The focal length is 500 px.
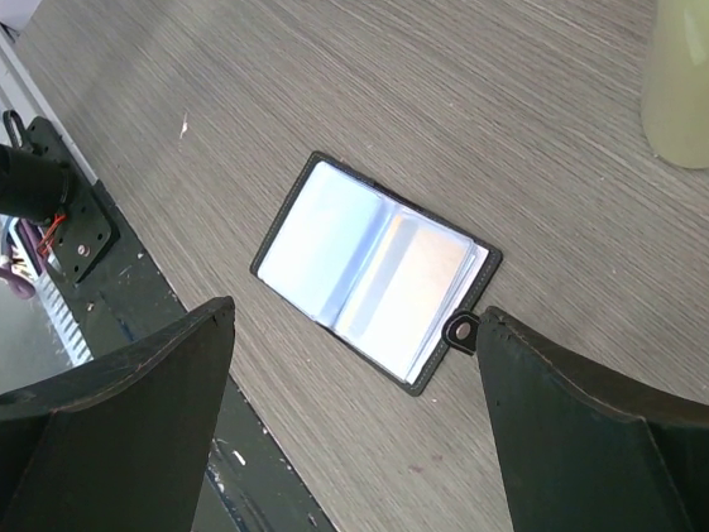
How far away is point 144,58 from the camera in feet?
1.543

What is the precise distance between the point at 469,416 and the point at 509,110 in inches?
7.38

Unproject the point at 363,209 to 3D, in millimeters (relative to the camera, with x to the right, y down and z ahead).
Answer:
(6, -38, 333)

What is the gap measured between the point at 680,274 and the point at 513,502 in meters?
0.197

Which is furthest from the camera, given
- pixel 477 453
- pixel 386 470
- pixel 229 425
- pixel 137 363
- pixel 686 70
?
pixel 229 425

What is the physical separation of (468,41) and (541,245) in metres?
0.146

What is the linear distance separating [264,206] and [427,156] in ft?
0.435

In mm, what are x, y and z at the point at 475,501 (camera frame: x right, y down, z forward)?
(69, 134, 283)

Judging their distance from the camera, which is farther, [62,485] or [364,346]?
[364,346]

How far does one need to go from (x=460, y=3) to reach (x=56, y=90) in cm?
44.3

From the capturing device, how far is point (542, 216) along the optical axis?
0.287 m

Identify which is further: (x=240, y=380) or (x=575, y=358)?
(x=240, y=380)

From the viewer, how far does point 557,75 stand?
0.960 feet

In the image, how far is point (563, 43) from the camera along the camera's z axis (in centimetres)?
29.3

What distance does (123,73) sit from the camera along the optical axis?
0.482 meters

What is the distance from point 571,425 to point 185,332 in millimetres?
82

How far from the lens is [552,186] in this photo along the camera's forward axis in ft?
0.939

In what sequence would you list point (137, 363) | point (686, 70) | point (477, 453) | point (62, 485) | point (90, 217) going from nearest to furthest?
point (62, 485) → point (137, 363) → point (686, 70) → point (477, 453) → point (90, 217)

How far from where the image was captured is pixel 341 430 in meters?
0.327

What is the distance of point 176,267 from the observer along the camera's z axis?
1.360ft

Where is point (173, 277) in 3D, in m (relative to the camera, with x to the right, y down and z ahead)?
(-0.150, 0.009, 0.414)

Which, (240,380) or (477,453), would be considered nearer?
(477,453)

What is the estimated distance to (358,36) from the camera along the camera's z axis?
36.2cm
